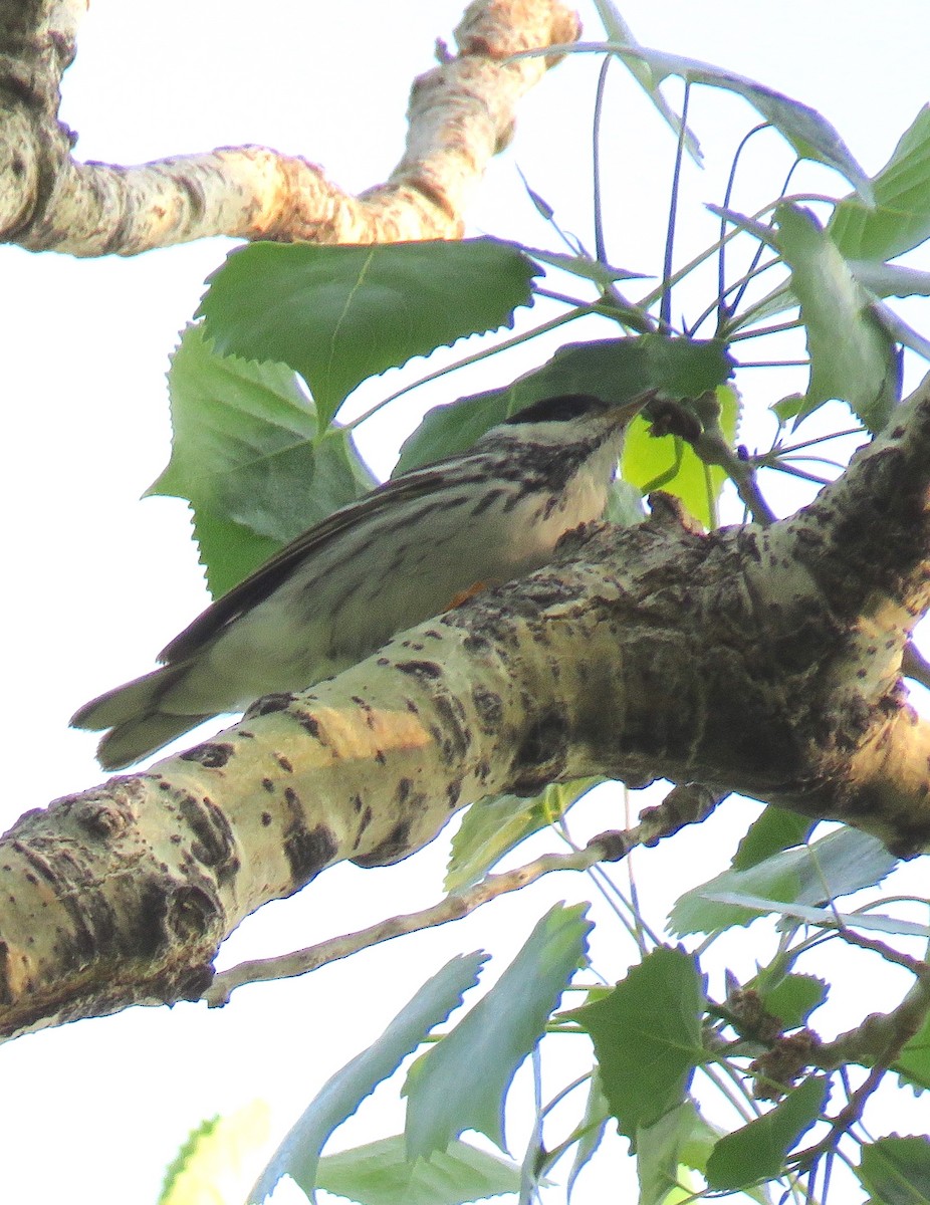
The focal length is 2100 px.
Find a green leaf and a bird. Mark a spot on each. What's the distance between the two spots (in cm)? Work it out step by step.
Green leaf: at (360, 303), depth ≈ 35.4 cm
Bird: at (375, 573), depth ≈ 44.5 cm
Gap across the image ≈ 4.4 cm
Depth gap = 44.5 − 35.4 = 9.1 cm
Straight-line distance = √(gap across the image² + depth gap²) = √(4.4² + 9.1²) = 10.1 cm
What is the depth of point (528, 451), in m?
0.48
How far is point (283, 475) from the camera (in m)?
0.41
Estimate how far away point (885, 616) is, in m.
0.33
